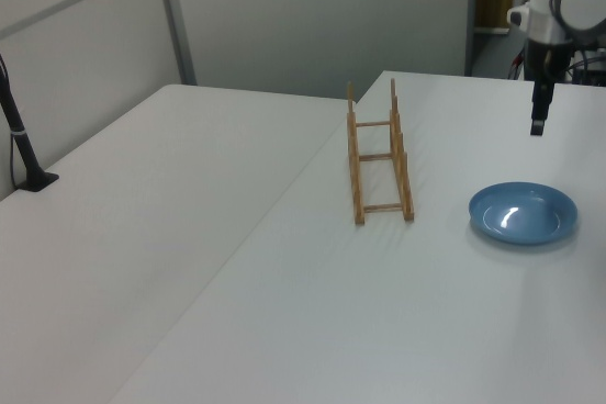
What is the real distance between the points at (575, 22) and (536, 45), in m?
0.164
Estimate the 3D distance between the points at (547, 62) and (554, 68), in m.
0.019
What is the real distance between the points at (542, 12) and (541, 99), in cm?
14.3
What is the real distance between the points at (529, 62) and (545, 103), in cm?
8.0
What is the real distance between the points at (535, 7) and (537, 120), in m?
0.195
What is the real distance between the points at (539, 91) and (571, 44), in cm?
9.3
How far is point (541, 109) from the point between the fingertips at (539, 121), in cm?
4.4
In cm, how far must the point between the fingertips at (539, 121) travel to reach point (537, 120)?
6.6
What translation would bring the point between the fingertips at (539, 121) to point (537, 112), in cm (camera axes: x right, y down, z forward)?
-2.8, 0.1, -8.3
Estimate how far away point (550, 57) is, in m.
1.140
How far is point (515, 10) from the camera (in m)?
1.164
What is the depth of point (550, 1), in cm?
107.9
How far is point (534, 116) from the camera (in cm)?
117.7
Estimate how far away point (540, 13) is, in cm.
109.7
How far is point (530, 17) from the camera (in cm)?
112.0
